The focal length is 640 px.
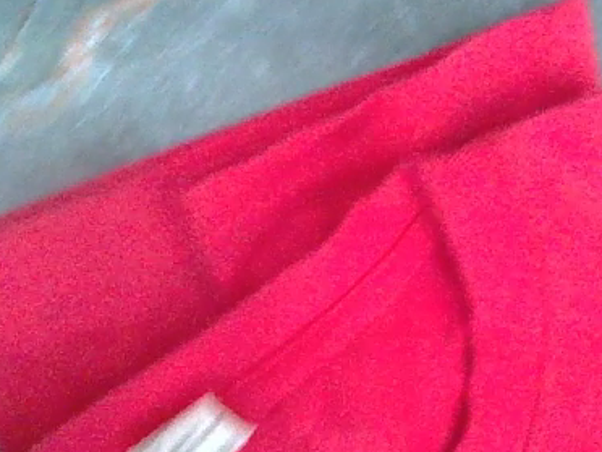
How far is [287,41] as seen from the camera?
0.179m

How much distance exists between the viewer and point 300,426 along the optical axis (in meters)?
0.172

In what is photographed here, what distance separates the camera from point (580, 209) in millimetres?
166

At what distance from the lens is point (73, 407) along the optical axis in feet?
0.535

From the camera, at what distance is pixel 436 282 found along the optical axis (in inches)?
6.69

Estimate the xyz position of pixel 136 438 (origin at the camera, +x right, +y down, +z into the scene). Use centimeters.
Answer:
(-3.9, 5.1, 15.1)

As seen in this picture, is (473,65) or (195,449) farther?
(473,65)

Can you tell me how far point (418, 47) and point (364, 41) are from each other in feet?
0.054

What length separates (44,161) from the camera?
16.7 centimetres

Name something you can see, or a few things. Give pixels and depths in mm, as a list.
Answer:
- white tag (188,447): 149 mm
- inside-out t-shirt (478,375): 171 mm

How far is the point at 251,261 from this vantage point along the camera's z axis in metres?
0.166

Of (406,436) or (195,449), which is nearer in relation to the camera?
(195,449)

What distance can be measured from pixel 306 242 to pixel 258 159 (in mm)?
24

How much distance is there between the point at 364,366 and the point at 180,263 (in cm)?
5.7

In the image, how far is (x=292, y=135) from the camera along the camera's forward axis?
0.555ft

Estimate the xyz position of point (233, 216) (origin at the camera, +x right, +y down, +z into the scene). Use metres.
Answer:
(-0.017, -0.002, 0.166)
